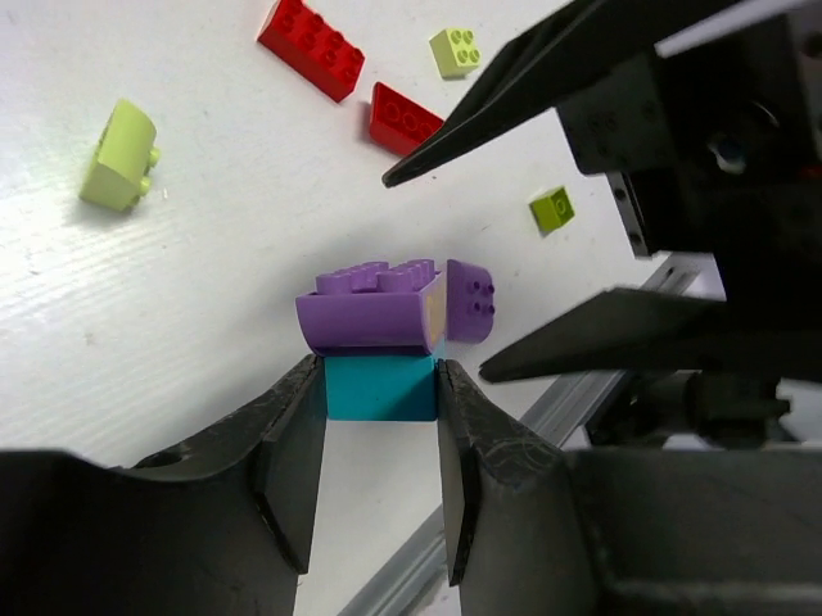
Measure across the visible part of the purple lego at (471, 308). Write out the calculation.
True size ≈ 5.9 cm
Endpoints: (471, 265), (471, 342)
Size in pixels = 342 − 265 = 77 px
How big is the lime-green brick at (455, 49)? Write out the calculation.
True size ≈ 3.7 cm
Endpoints: (448, 28), (463, 74)
Size in pixels = √((463 − 448)² + (74 − 28)²) = 48 px
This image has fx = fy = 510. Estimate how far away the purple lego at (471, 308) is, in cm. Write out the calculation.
Distance from the camera = focal length × true size / size in pixels = 510 × 5.9 / 77 = 39.1 cm
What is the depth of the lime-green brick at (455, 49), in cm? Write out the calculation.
Distance from the camera = focal length × true size / size in pixels = 510 × 3.7 / 48 = 39.3 cm
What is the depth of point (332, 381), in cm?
14.0
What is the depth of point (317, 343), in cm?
13.1
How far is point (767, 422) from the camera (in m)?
0.419
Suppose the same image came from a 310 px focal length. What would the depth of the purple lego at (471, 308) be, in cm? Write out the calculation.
Distance from the camera = focal length × true size / size in pixels = 310 × 5.9 / 77 = 23.8 cm
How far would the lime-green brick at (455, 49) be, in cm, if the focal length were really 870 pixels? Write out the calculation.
Distance from the camera = focal length × true size / size in pixels = 870 × 3.7 / 48 = 67.1 cm
